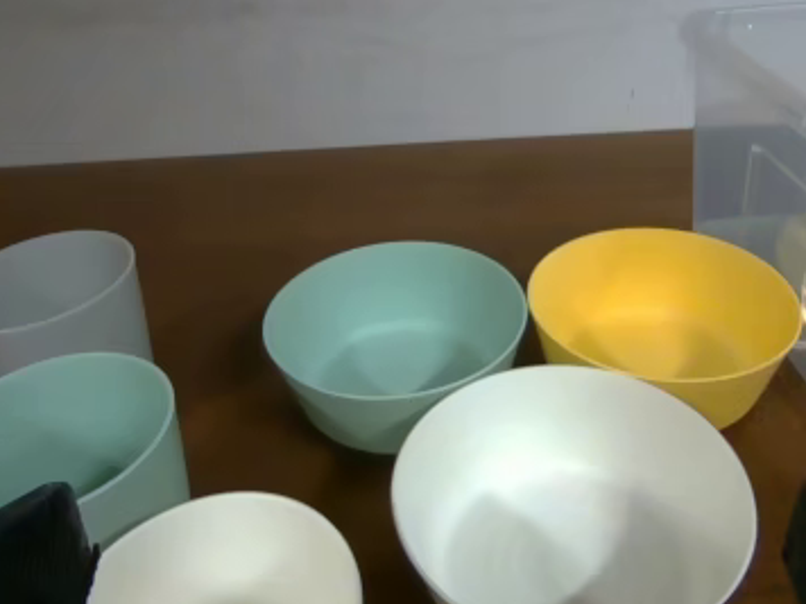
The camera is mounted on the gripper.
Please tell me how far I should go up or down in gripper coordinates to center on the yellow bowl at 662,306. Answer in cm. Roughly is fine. 12cm down.
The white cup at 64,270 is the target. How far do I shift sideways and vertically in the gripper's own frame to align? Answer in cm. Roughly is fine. 18cm to the left / 8cm down.
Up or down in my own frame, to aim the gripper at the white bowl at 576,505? Down.
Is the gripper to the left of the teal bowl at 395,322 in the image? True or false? False.
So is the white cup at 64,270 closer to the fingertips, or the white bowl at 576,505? The white bowl.
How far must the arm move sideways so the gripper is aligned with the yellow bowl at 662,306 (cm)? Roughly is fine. 11cm to the right.
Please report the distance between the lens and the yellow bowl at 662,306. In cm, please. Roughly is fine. 39cm.
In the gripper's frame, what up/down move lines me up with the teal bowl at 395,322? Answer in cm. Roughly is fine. 13cm down.
